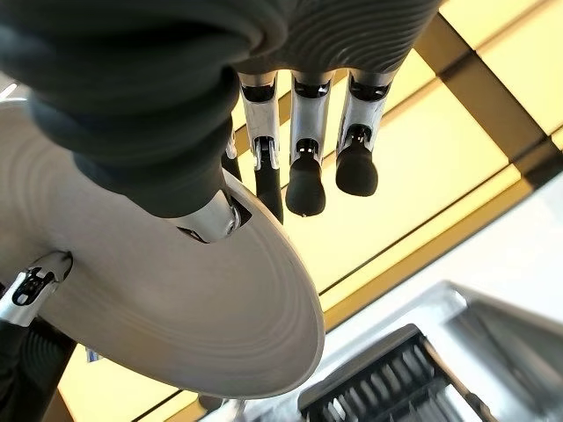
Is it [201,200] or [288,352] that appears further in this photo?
[288,352]

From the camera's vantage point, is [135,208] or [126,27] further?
[135,208]

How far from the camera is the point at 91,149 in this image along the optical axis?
53 millimetres

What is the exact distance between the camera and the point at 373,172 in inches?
5.38

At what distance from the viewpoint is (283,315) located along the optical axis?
0.553 ft

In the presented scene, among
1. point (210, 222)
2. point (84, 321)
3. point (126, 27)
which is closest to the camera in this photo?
point (126, 27)

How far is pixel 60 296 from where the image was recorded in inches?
8.08

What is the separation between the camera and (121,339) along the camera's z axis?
223 mm

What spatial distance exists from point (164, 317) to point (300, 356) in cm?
10.4

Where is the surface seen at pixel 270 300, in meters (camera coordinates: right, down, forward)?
(0.001, 0.046, 0.167)

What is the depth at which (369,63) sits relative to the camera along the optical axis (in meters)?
0.085

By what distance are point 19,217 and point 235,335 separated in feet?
0.516

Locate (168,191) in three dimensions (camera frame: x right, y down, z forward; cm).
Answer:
(-2.5, -0.8, 6.9)

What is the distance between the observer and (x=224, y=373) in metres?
0.214

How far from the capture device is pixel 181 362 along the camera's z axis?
22.4 centimetres

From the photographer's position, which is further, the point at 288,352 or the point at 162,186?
the point at 288,352

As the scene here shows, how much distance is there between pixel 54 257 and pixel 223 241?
0.384 feet

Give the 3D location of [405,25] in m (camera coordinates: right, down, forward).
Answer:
(0.035, -0.050, 0.070)

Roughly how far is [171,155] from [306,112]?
0.314 feet

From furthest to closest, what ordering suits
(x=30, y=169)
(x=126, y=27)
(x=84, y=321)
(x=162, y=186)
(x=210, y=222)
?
1. (x=84, y=321)
2. (x=30, y=169)
3. (x=210, y=222)
4. (x=162, y=186)
5. (x=126, y=27)

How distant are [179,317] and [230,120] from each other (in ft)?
0.570

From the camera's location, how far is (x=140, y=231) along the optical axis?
0.166 meters
